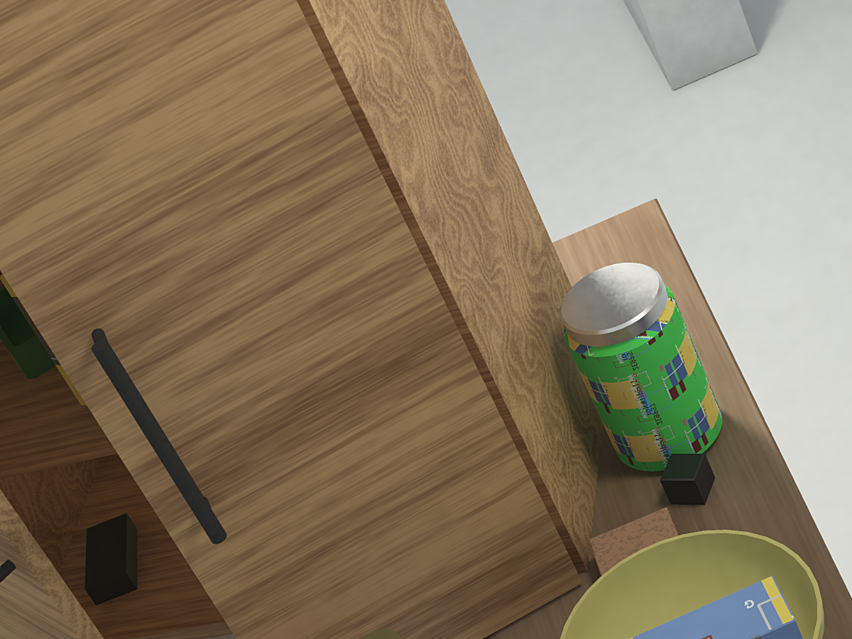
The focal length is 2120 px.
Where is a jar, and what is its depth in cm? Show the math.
Position in the image: (640, 365)
Endpoints: (597, 269), (679, 453)
Apparent size = √((679 − 597)² + (453 − 269)²) = 201 px
Real size ≈ 14.7 cm
Depth = focal length × real size ÷ apparent size = 2120 × 14.7 ÷ 201 = 155.0 cm
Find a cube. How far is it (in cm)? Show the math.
Position in the image: (687, 478)
Endpoints: (687, 454), (687, 504)
Apparent size = 504 − 454 = 50 px
Real size ≈ 3.6 cm
Depth = focal length × real size ÷ apparent size = 2120 × 3.6 ÷ 50 = 152.6 cm
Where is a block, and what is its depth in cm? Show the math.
Position in the image: (111, 559)
Endpoints: (86, 559), (137, 559)
Apparent size = 137 − 86 = 51 px
Real size ≈ 4.1 cm
Depth = focal length × real size ÷ apparent size = 2120 × 4.1 ÷ 51 = 170.4 cm
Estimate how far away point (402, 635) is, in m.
1.480
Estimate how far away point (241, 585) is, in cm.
141.6
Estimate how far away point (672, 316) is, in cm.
150.9
